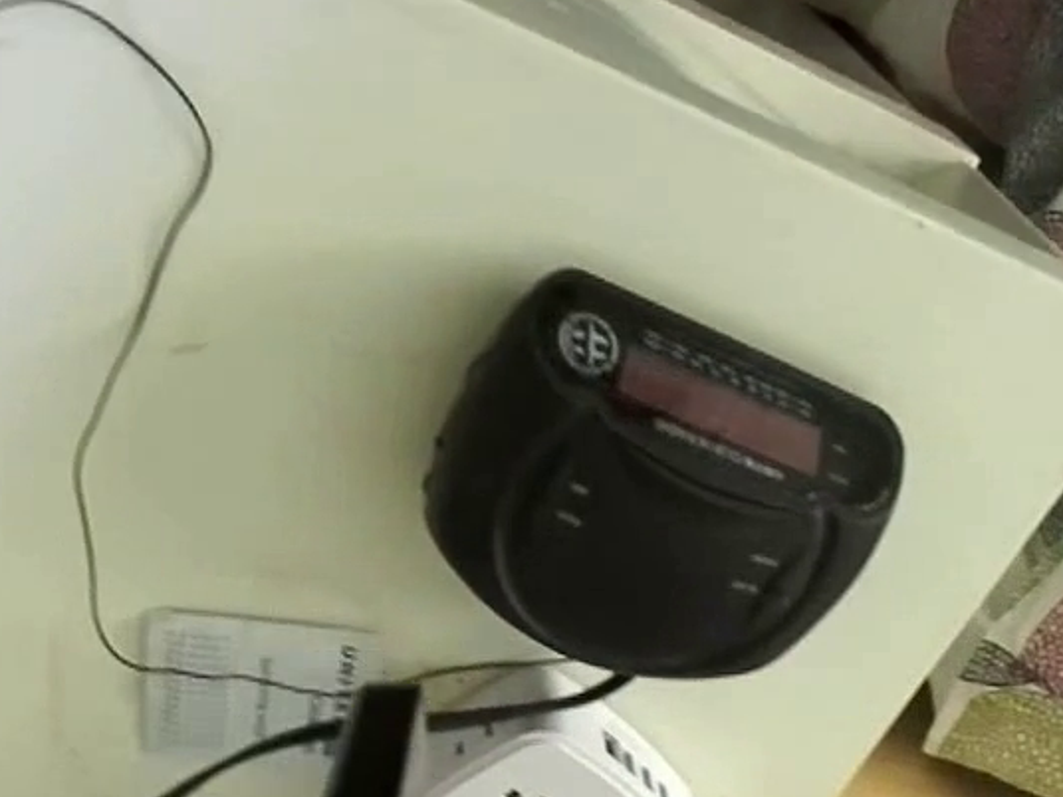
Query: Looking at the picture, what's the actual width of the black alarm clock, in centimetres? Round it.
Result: 13cm
